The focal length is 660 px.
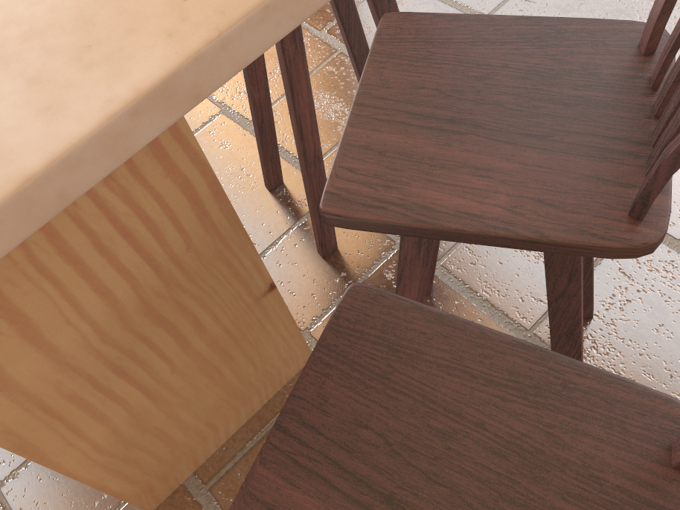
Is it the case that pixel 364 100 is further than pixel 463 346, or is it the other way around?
pixel 364 100

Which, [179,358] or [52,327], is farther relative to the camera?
[179,358]

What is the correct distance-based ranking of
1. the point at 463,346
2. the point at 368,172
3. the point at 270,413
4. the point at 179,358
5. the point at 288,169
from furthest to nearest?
the point at 288,169, the point at 270,413, the point at 179,358, the point at 368,172, the point at 463,346

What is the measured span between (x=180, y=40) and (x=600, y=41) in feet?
2.25

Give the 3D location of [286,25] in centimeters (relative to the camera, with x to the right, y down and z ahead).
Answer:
(-4, -17, 50)

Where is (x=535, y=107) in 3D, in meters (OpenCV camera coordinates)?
(0.26, -0.20, 0.89)

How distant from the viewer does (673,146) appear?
663 millimetres

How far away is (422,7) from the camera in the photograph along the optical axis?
2303 mm

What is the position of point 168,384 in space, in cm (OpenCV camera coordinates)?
(-34, 26, 130)

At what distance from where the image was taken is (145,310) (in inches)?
44.1

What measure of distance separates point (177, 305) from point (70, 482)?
765mm

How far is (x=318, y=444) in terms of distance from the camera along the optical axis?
0.71 meters

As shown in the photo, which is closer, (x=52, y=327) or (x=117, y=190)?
(x=117, y=190)

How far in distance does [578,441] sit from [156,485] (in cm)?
112

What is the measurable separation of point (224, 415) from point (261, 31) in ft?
3.95

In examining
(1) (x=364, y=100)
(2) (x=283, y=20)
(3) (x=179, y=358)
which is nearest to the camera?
(2) (x=283, y=20)

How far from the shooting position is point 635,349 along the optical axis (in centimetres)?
156

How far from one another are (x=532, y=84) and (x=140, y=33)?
1.98ft

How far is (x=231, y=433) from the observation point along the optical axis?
1.62m

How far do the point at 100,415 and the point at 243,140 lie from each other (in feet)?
3.75

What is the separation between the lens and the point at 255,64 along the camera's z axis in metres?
1.59

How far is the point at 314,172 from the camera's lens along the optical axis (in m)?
1.60

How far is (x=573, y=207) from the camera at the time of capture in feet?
2.63
